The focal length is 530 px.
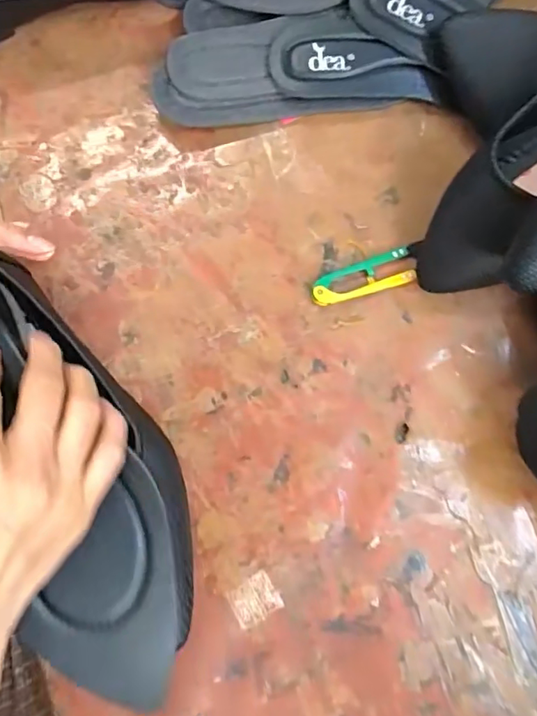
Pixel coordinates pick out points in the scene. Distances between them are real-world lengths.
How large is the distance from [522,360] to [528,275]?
8.9 cm

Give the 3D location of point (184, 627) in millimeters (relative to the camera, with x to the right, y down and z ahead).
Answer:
(-44, 133, 301)

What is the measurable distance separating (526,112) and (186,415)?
0.271 meters

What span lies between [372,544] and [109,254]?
0.241 m

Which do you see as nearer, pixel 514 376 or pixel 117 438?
pixel 117 438

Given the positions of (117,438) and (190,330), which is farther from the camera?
(190,330)

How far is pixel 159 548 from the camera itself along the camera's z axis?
29.6cm

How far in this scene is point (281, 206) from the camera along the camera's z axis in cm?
35.0

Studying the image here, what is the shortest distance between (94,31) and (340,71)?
18.7 cm

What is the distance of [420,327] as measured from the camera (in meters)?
0.347

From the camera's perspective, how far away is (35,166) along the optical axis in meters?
0.345

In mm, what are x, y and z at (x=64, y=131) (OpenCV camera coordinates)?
(-143, -160, 348)

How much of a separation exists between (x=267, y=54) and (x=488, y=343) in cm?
24.1

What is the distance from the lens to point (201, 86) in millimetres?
336

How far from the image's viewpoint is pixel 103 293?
342mm

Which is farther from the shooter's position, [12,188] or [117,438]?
[12,188]

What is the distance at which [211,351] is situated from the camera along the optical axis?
341 millimetres

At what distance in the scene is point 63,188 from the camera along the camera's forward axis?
0.346m

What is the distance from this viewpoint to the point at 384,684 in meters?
0.335

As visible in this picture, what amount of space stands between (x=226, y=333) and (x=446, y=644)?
21.5 cm

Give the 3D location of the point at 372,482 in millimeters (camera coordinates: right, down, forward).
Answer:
(61, 69, 339)
